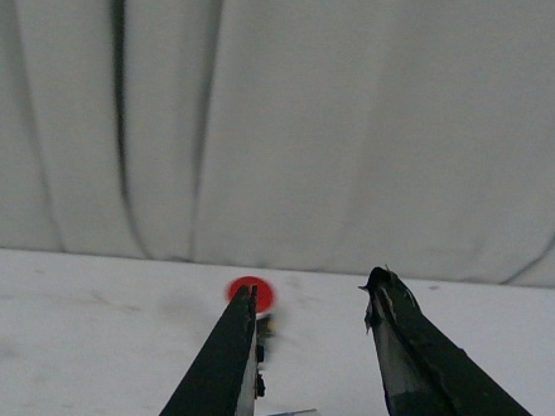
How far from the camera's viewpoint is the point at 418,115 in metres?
0.40

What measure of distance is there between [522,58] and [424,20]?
7.9cm

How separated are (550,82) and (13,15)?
0.39 m

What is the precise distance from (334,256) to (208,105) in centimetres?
20.5

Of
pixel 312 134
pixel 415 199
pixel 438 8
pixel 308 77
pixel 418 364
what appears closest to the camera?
pixel 418 364

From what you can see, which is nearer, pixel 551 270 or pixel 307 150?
pixel 307 150

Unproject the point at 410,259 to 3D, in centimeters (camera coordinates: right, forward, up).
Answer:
(13.1, 50.7, -5.0)

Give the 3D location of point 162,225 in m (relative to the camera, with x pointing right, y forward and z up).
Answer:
(-0.109, 0.471, -0.016)

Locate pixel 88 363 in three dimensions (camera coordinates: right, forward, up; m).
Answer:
(-0.153, 0.406, -0.126)

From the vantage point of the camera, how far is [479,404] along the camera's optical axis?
0.07m

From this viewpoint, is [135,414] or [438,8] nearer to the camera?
[438,8]

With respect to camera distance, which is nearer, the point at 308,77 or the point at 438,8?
the point at 438,8

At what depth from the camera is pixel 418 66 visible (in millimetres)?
370

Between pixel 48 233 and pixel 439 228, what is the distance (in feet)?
1.23

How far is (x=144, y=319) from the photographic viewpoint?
0.45 m

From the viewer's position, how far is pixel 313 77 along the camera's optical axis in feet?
1.23

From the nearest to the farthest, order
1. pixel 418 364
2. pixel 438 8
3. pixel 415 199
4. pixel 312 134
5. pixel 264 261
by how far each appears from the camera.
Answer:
1. pixel 418 364
2. pixel 438 8
3. pixel 312 134
4. pixel 415 199
5. pixel 264 261

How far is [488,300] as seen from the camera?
1.730 ft

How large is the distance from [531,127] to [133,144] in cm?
31.8

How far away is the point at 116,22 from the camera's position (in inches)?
13.46

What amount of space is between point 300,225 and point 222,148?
0.371ft

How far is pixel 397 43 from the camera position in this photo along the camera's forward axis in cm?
35.9

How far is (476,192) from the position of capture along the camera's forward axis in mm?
446
